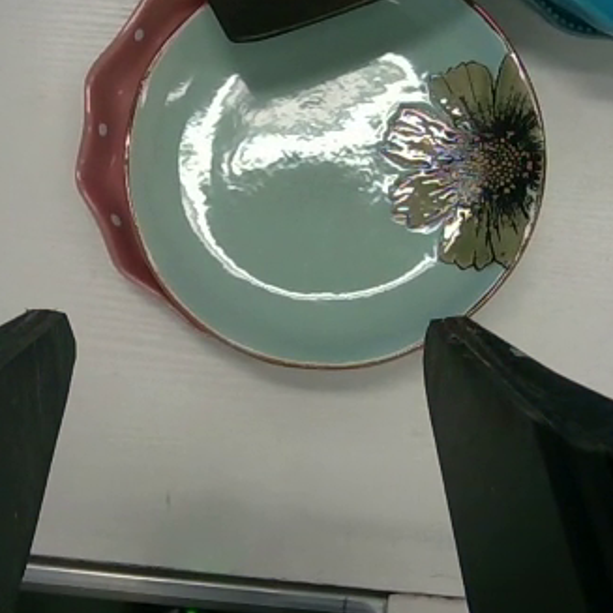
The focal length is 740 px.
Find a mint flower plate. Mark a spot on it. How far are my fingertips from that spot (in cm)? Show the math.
Where the fingertips would meet: at (246, 328), depth ~ 14.9 cm
Mint flower plate: at (323, 186), depth ~ 35.5 cm
Ahead = object depth - fingertip depth = 35.5 - 14.9 = 20.6 cm
Right of the fingertips ~ 3.0 cm
Down from the fingertips ~ -4.5 cm
Distance = sqrt(ahead**2 + right**2 + down**2) = sqrt(20.6**2 + 3.0**2 + (-4.5)**2) = 21.3 cm
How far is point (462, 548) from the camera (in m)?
0.123
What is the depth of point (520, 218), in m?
0.329
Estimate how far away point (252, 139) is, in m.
0.358
